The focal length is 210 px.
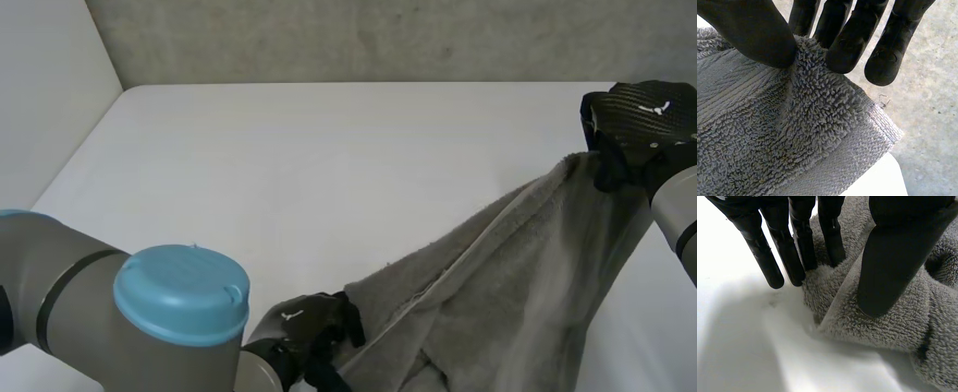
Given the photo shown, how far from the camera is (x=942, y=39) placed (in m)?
0.624

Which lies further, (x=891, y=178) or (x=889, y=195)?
(x=891, y=178)

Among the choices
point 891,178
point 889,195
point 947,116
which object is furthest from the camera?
point 947,116

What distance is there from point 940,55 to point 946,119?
0.207 metres

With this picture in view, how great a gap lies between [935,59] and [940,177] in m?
0.403

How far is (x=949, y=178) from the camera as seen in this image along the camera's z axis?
74.7 cm

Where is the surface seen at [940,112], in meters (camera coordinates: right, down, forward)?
(0.355, 0.046, 0.687)

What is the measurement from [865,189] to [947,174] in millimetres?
421

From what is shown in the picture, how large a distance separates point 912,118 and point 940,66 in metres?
0.183

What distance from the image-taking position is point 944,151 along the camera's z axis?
28.43 inches

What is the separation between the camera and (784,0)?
0.657 m

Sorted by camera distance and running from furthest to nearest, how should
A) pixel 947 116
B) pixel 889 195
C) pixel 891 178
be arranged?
pixel 947 116 > pixel 891 178 > pixel 889 195

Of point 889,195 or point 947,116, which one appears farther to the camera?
point 947,116

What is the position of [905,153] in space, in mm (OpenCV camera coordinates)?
(262, 189, 746)

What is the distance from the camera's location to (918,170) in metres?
0.756

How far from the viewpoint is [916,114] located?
70.1 cm

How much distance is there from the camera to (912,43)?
25.19 inches

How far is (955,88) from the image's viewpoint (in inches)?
25.96

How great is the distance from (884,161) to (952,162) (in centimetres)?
24.4

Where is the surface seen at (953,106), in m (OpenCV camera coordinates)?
(0.385, 0.026, 0.676)

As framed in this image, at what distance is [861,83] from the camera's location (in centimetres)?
69.9

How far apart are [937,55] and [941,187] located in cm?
45.2
